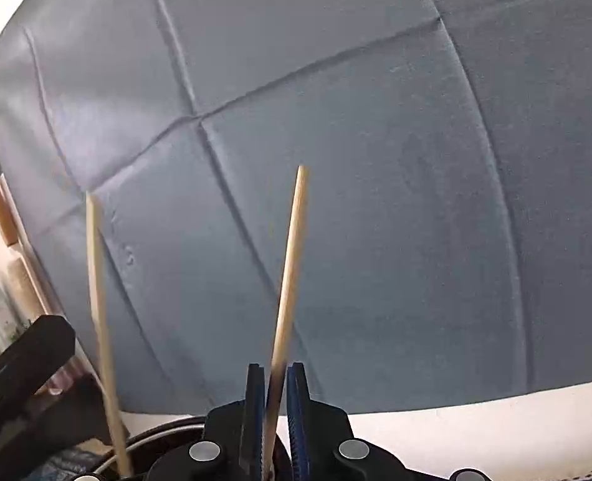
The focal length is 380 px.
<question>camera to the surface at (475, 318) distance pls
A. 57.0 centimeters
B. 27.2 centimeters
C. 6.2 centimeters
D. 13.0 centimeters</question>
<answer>B</answer>
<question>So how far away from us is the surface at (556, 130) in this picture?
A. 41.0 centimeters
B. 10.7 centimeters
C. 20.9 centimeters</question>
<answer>C</answer>
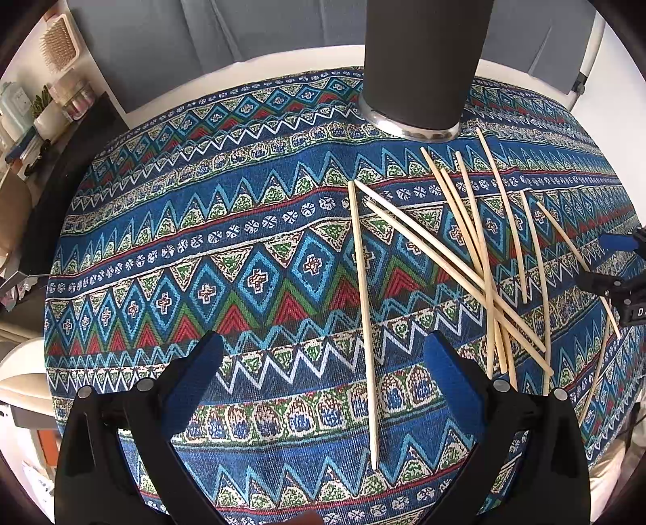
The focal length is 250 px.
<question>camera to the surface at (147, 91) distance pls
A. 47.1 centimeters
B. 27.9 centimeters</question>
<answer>B</answer>
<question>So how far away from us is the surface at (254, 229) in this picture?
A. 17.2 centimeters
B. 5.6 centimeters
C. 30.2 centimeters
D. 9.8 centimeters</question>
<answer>A</answer>
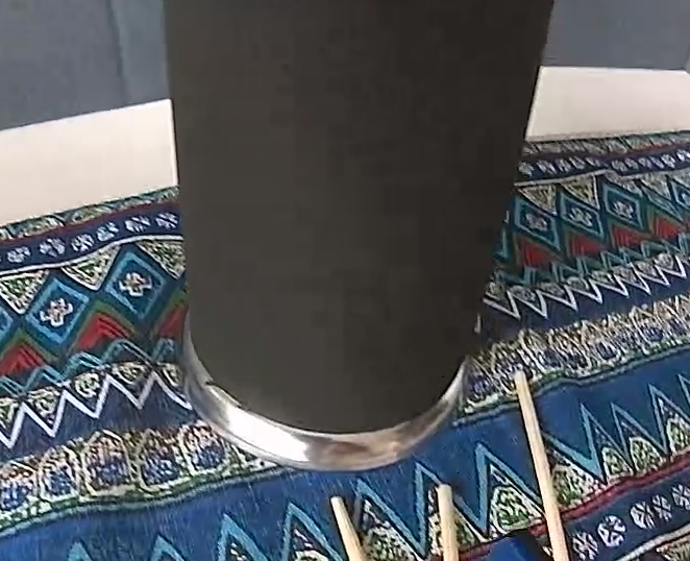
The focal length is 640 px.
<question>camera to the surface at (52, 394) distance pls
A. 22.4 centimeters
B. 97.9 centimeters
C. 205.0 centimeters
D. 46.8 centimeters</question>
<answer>A</answer>
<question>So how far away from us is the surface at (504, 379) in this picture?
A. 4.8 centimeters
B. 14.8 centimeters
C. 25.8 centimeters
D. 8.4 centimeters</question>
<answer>C</answer>
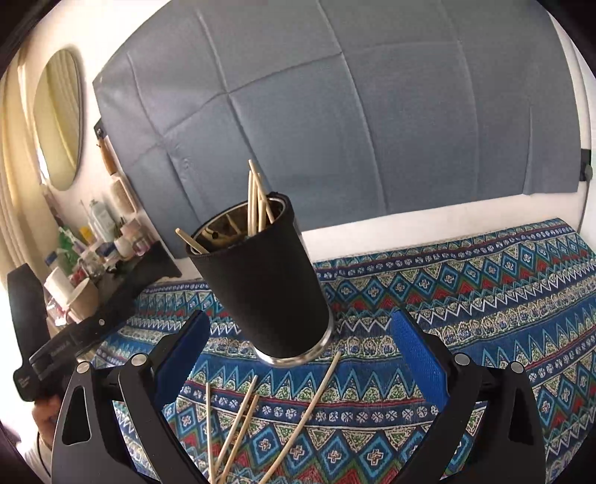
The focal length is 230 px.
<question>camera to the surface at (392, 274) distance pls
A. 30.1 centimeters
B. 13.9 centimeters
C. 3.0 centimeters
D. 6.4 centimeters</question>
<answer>A</answer>
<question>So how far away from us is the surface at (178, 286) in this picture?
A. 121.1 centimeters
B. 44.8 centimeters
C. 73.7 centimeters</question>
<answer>B</answer>
